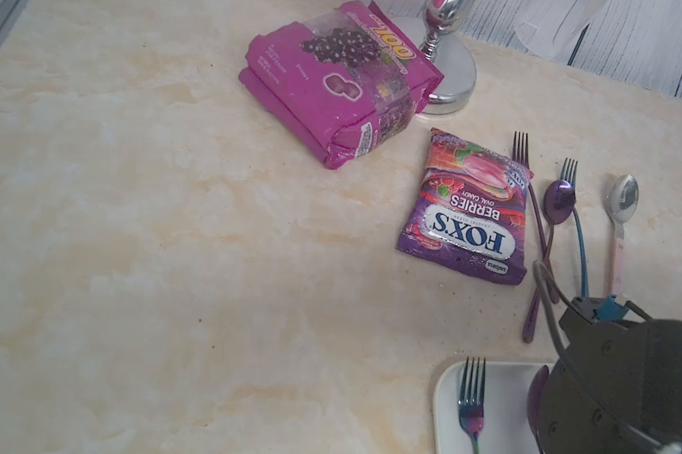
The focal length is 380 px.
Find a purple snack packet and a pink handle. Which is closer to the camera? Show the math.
Purple snack packet: pixel (337, 72), depth ≈ 35.4 cm
Pink handle: pixel (618, 240), depth ≈ 45.9 cm
Compare the depths: 35.4 < 45.9
Closer to the camera: purple snack packet
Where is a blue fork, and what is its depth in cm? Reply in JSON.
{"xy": [470, 403], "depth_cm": 31.6}
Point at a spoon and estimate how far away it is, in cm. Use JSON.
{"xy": [621, 202], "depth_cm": 47.3}
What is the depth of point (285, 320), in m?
0.310
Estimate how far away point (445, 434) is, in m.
0.306
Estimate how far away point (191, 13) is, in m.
0.420
